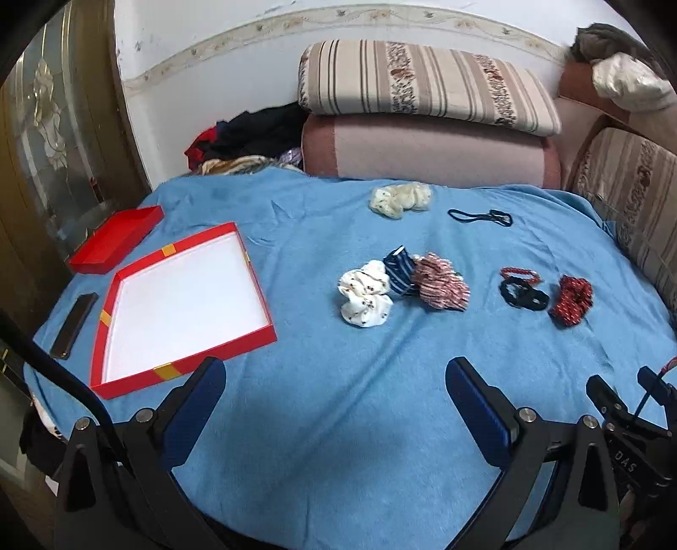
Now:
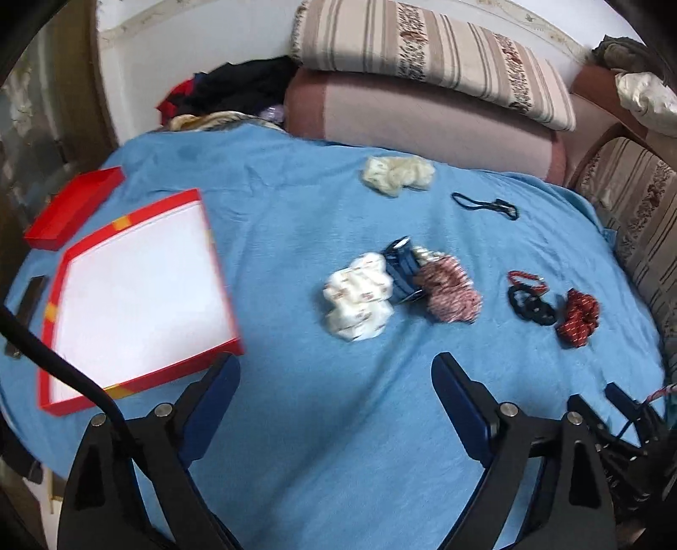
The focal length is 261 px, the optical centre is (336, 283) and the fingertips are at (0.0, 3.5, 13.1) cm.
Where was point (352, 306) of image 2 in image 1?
[358, 297]
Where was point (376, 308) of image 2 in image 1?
[379, 299]
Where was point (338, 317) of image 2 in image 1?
[348, 306]
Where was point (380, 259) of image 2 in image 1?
[380, 263]
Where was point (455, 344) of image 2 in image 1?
[449, 328]
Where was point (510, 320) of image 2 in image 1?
[502, 308]
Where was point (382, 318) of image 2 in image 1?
[384, 307]
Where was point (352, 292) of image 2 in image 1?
[357, 286]
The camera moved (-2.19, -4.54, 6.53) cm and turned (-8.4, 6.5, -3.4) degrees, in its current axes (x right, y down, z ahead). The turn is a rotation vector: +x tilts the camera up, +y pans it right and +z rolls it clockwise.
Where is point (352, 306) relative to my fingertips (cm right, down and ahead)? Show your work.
Match in image 1: (358, 297)
Lens distortion: small
With the camera's turn undone = (358, 297) rotated by (8.4, -6.5, 3.4) degrees = (329, 259)
Disparity in y = 259 - 306 = -47 px
Pixels from centre = 259 - 283 = -24 px
Depth = (focal length * move down - pixels from centre * move ahead) / disparity = (261 * (-4.54) - (-24) * 6.53) / (-47) = (-1184.94 - (-156.72)) / (-47) = -1028.22 / (-47) = 21.9 cm
Right of the camera = (x - centre x) * depth / focal length = (352 - 336) * 21.9 / 261 = 1.3 cm
Down from the camera = (y - centre y) * depth / focal length = (306 - 283) * 21.9 / 261 = 1.9 cm
From the fingertips = (right, down, depth) - fingertips = (1.3, 1.9, 21.9) - (0.0, 3.5, 13.1) = (1.3, -1.6, 8.8) cm
Is that point where the fingertips would close? no
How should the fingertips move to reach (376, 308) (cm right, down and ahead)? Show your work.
Match in image 1: (379, 299)
Lens distortion: small
With the camera's turn undone = (379, 299) rotated by (8.4, -6.5, 3.4) degrees = (349, 262)
Disparity in y = 262 - 308 = -46 px
Pixels from centre = 262 - 283 = -21 px
Depth = (focal length * move down - pixels from centre * move ahead) / disparity = (261 * (-4.54) - (-21) * 6.53) / (-46) = (-1184.94 - (-137.13)) / (-46) = -1047.81 / (-46) = 22.8 cm
Right of the camera = (x - centre x) * depth / focal length = (376 - 336) * 22.8 / 261 = 3.5 cm
Down from the camera = (y - centre y) * depth / focal length = (308 - 283) * 22.8 / 261 = 2.2 cm
From the fingertips = (right, down, depth) - fingertips = (3.5, 2.2, 22.8) - (0.0, 3.5, 13.1) = (3.5, -1.3, 9.7) cm
Is that point where the fingertips would close? no
